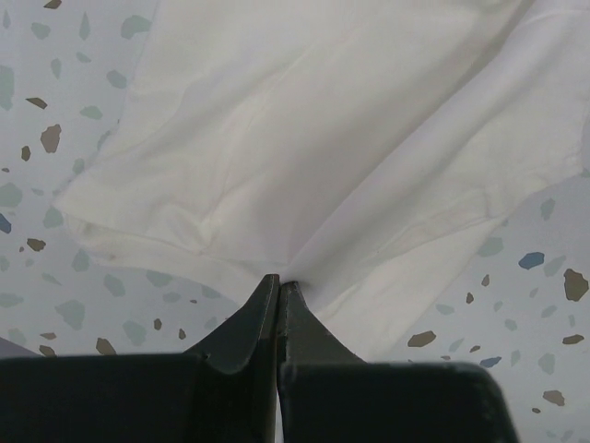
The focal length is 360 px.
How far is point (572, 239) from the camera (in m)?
0.23
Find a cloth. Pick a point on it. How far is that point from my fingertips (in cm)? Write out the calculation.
Where the fingertips would meet: pixel (281, 283), depth ≈ 14.8 cm
Cloth: pixel (341, 147), depth ≈ 21.4 cm
Forward = object depth - fingertip depth = 21.4 - 14.8 = 6.6 cm
Right of the fingertips ≈ 3.2 cm
Down from the fingertips ≈ -7.0 cm
Straight-line distance = sqrt(forward^2 + right^2 + down^2) = sqrt(6.6^2 + 3.2^2 + (-7.0)^2) = 10.1 cm
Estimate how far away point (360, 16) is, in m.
0.19
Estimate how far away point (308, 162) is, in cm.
21.9
